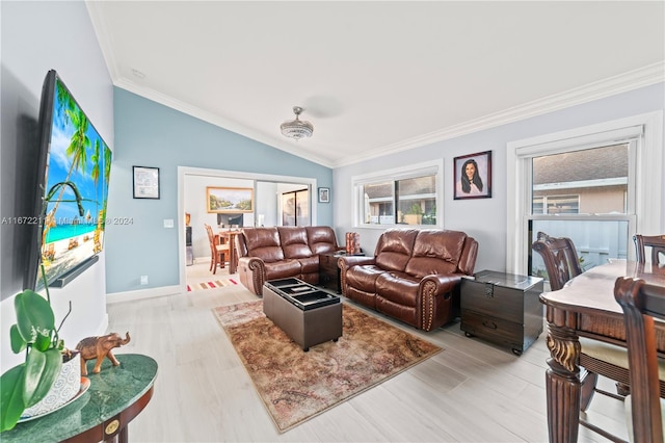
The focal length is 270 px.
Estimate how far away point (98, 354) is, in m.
1.09
